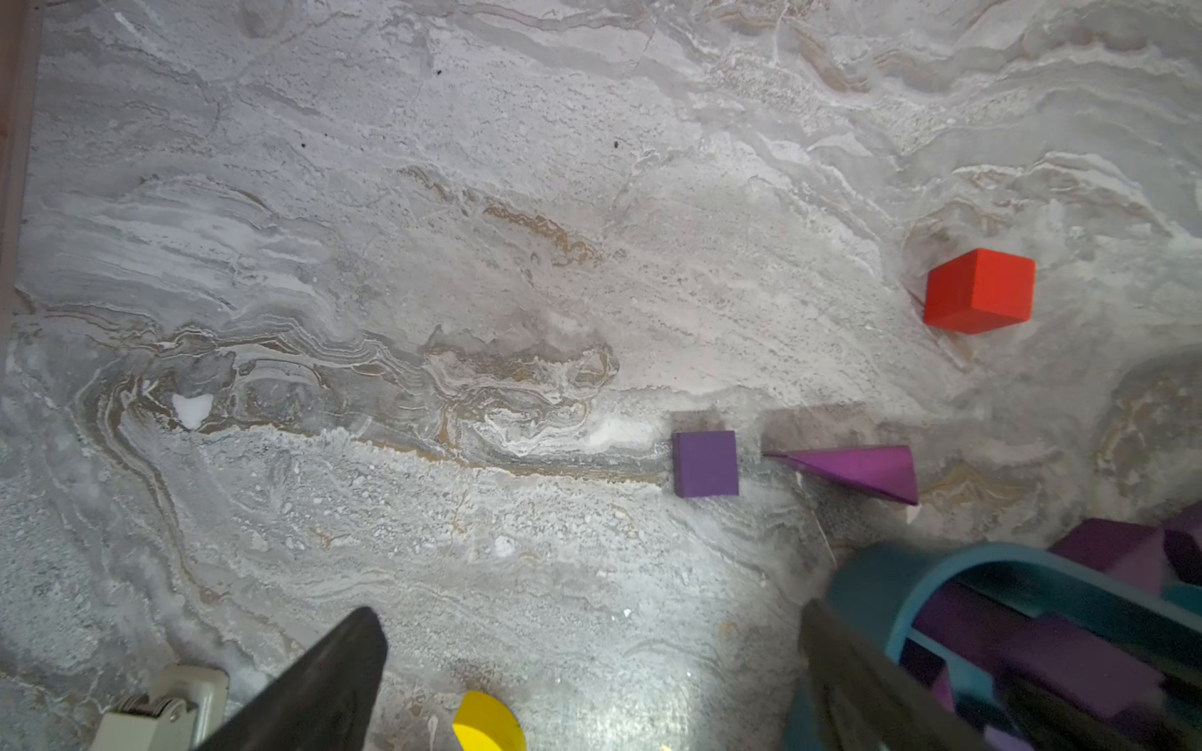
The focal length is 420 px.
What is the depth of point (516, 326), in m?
0.23
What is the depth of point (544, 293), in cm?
22.8
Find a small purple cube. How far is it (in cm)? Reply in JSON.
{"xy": [703, 452], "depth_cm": 20.6}
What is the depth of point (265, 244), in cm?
23.0
